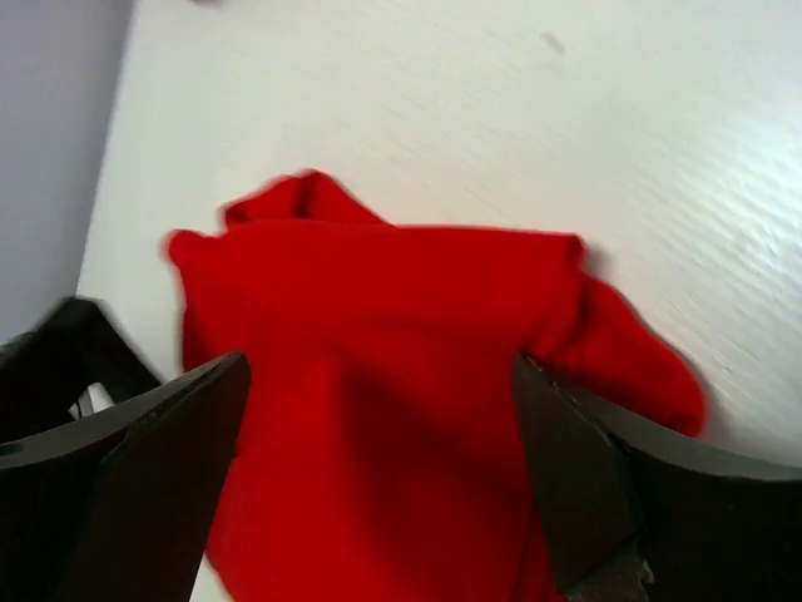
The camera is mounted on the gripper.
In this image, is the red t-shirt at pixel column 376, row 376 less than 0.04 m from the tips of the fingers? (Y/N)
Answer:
Y
